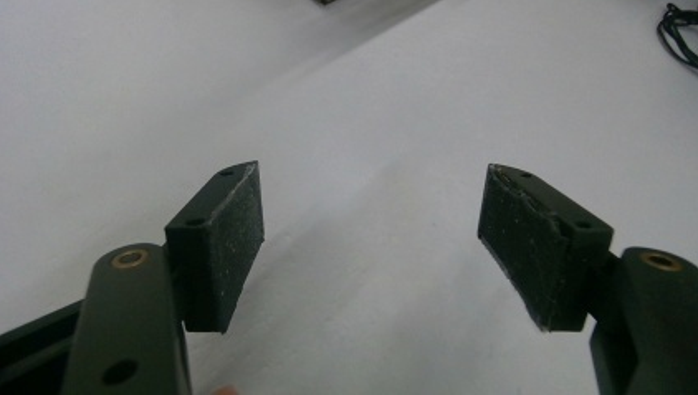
The depth at the spot at pixel (x=394, y=329) is 12.3 cm.
Looking at the spot at pixel (x=530, y=121) and the spot at pixel (x=28, y=139), the camera sits closer to the spot at pixel (x=28, y=139).
Between the spot at pixel (x=38, y=52) and the spot at pixel (x=487, y=209), the one that lies farther from the camera is the spot at pixel (x=38, y=52).
The spot at pixel (x=109, y=139) lies at roughly 13.6 cm from the camera.
